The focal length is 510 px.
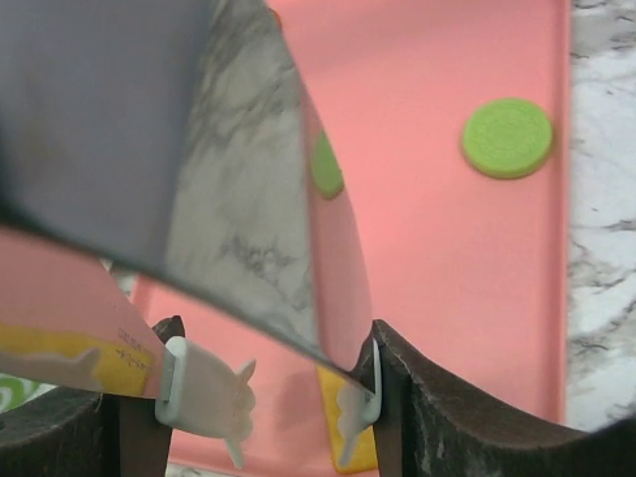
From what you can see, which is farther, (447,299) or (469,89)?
(469,89)

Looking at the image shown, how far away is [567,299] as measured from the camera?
0.812 ft

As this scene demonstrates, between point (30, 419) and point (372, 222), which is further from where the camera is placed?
point (372, 222)

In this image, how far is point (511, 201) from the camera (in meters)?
0.267

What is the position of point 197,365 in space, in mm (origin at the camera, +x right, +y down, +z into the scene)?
(-29, 31, 121)

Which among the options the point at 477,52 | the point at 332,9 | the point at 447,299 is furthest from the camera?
the point at 332,9

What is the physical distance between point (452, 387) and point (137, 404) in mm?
61

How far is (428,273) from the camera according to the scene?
0.859 feet

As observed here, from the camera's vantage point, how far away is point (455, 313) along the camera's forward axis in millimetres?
251

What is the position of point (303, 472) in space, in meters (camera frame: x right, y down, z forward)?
(-0.007, 0.112, 0.239)

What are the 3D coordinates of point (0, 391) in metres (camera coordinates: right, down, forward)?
(-0.171, 0.082, 0.262)

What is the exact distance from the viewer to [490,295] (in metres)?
0.251

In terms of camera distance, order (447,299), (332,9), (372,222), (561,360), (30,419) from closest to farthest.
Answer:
(30,419), (561,360), (447,299), (372,222), (332,9)

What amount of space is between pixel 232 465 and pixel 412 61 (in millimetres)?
247

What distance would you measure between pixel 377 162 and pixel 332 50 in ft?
0.281

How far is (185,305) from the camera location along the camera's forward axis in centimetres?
28.1

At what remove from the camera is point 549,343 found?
236 millimetres

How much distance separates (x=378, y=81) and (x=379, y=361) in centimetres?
22.7

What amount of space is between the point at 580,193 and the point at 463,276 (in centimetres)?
7.5

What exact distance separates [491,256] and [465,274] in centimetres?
1.6

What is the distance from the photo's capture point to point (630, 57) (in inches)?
11.32

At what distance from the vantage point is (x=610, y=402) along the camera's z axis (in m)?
0.228
